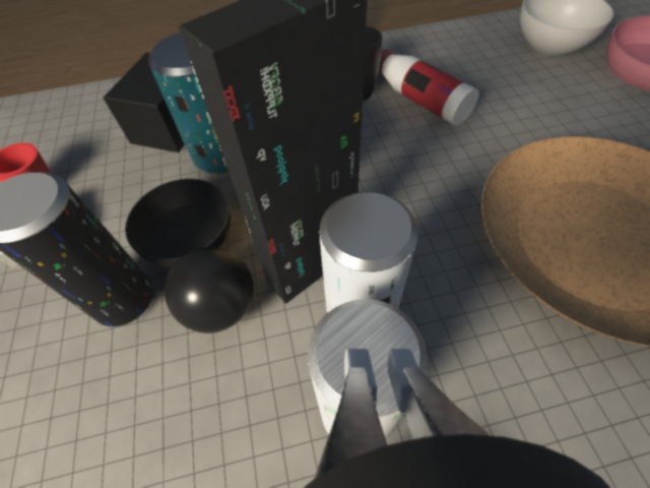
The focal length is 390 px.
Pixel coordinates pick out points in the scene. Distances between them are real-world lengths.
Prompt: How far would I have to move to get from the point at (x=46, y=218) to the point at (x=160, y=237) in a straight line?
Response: 0.143 m

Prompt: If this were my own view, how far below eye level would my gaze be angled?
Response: 56°

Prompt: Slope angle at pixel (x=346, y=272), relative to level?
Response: 90°

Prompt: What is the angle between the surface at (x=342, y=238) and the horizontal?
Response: 0°

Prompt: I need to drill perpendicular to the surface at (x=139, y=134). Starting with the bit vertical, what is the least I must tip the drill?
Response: 90°

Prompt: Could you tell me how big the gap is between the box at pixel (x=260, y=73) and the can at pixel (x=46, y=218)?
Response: 0.098 m

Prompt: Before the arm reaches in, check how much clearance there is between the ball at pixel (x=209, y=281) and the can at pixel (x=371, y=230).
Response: 0.058 m

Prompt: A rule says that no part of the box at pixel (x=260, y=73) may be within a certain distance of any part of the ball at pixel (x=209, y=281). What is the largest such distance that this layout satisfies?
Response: 0.011 m

